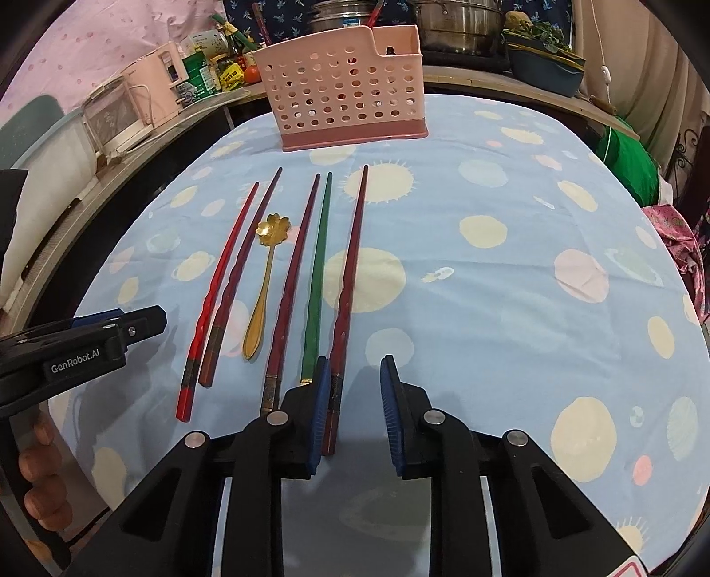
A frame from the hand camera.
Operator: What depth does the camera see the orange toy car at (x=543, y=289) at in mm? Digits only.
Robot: no orange toy car in this image
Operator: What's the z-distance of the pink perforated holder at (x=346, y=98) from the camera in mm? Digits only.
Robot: 247
